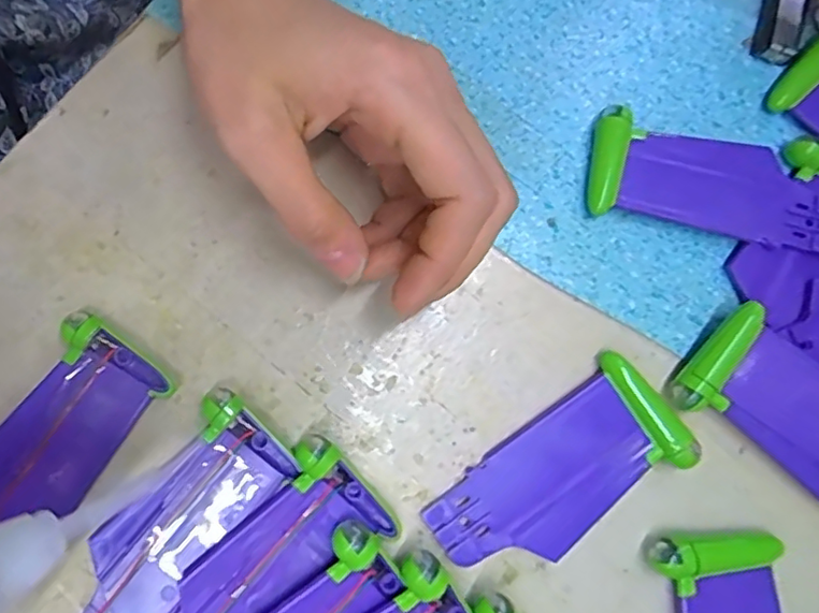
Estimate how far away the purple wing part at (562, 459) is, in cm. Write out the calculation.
Edge pixels: (454, 564), (655, 388)
Real size: about 9.1 cm
Apparent size = sqrt((655 - 454)^2 + (564 - 388)^2) = 267 px
Focal length: about 610 px
Depth = focal length * real size / apparent size = 610 * 9.1 / 267 = 20.8 cm
